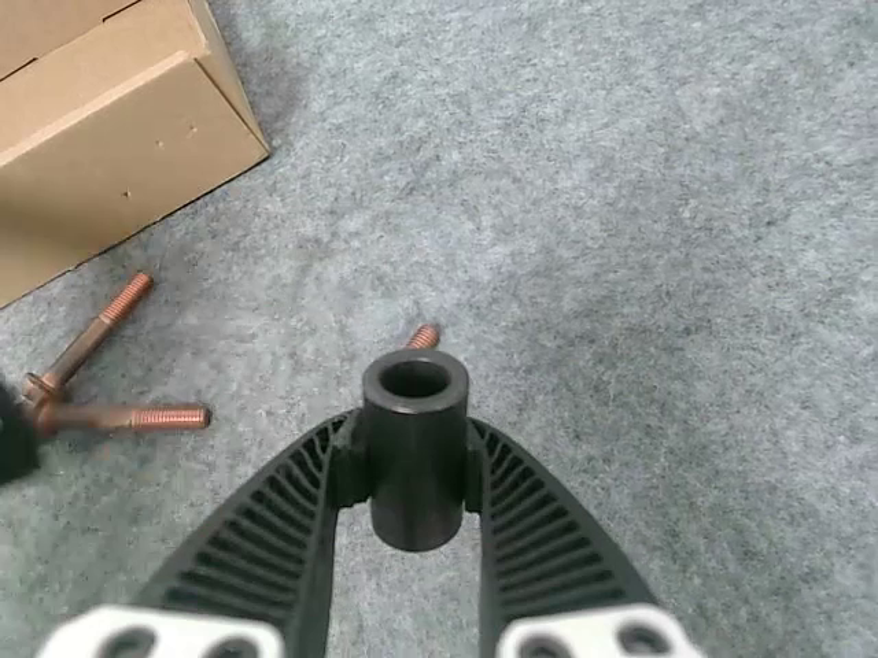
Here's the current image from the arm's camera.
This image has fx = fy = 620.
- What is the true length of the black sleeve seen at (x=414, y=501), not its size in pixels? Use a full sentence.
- The true length of the black sleeve seen at (x=414, y=501), not its pixel size, is 41 mm.
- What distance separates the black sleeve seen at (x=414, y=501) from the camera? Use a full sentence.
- The range from the camera to the black sleeve seen at (x=414, y=501) is 120 mm.
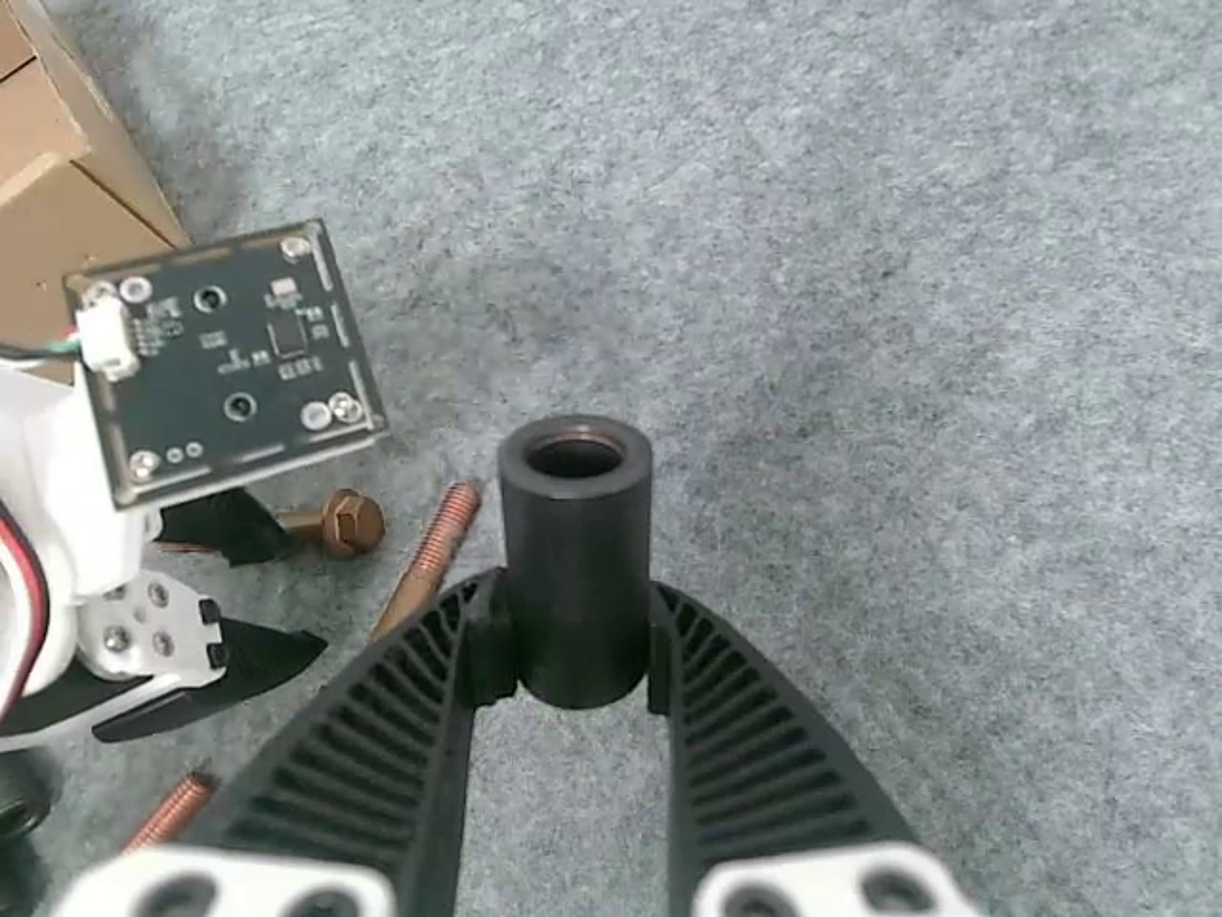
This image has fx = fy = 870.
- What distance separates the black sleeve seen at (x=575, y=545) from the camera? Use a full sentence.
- The range from the camera to the black sleeve seen at (x=575, y=545) is 110 mm.
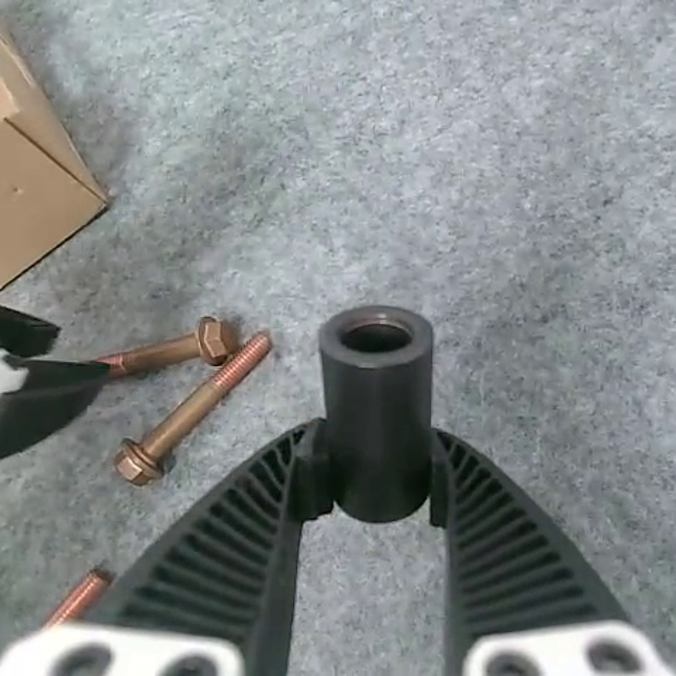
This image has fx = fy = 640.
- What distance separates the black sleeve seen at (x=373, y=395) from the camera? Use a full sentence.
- The range from the camera to the black sleeve seen at (x=373, y=395) is 109 mm.
